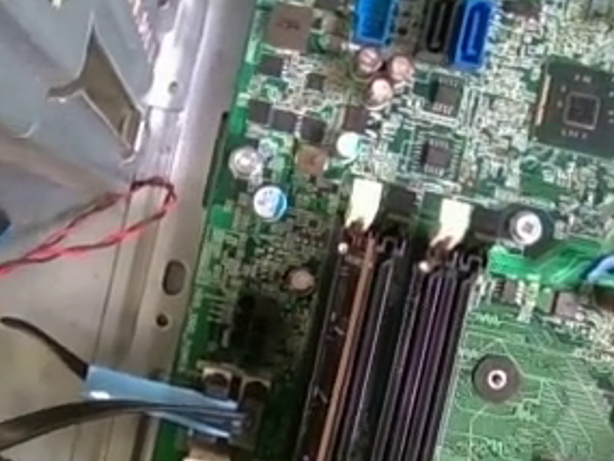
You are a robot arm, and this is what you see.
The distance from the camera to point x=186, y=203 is 9 in.
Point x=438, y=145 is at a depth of 9 in.
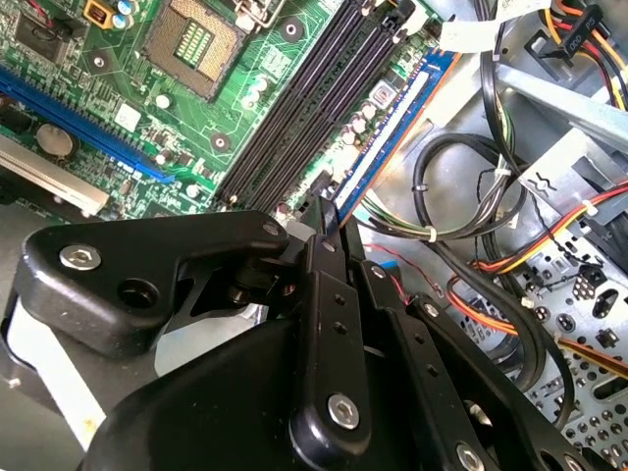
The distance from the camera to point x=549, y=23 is 7 in.
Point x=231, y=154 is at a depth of 9 in.
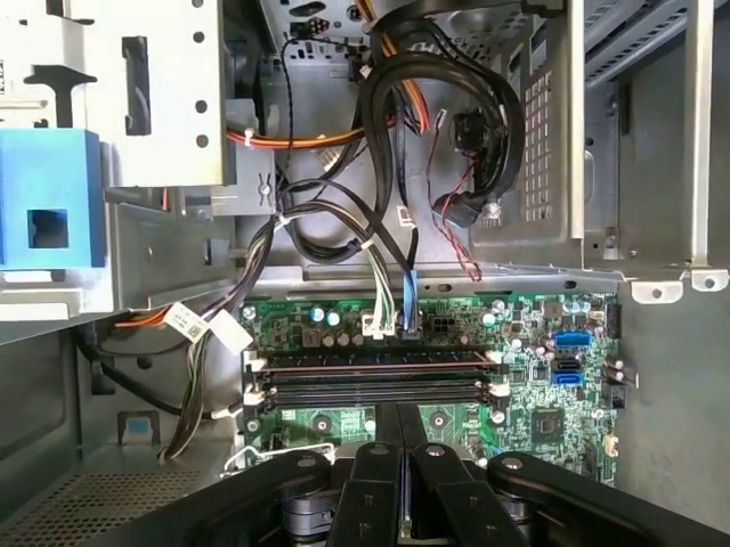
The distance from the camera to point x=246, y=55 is 9 in.
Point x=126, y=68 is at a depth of 5 in.
